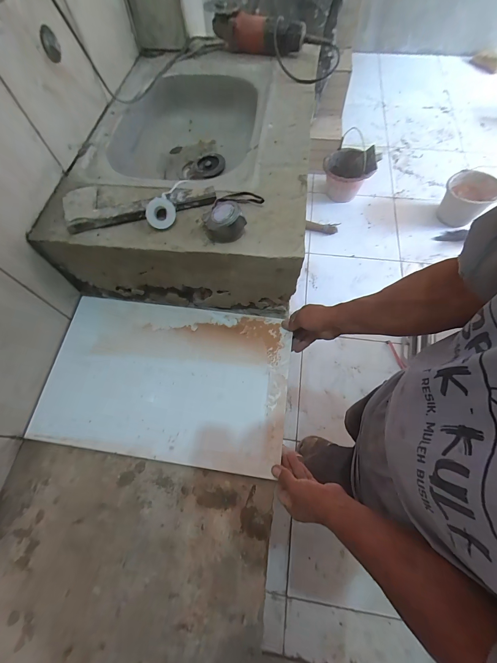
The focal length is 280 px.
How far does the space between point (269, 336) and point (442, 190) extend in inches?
74.61

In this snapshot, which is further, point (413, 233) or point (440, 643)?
point (413, 233)

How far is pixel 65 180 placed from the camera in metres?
0.57

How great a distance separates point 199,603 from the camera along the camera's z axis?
1.412 ft

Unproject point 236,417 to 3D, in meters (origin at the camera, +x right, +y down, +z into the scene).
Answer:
(-0.024, 0.164, 0.528)

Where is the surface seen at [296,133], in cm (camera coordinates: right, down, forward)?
(10.6, -43.5, 60.7)

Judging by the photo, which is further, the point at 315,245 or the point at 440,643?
the point at 315,245

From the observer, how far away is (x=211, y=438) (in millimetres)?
514

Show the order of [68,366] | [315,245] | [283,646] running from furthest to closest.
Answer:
[315,245] → [283,646] → [68,366]

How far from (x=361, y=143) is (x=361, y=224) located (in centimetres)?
77.7

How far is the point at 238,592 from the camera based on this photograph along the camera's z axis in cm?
42.6

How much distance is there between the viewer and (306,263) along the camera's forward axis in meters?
1.55

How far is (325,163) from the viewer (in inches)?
66.17

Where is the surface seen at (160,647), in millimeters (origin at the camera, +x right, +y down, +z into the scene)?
(-130, 469, 410)

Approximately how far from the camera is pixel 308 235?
5.350 feet

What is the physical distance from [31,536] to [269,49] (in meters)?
1.24

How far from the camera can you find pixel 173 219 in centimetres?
48.8

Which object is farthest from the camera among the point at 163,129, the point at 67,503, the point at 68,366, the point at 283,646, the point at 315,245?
the point at 315,245

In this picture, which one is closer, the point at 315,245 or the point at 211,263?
the point at 211,263

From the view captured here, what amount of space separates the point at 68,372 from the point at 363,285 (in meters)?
1.42

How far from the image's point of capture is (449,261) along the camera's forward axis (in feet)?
1.15

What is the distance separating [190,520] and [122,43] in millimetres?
1113

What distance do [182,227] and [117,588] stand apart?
1.986 ft
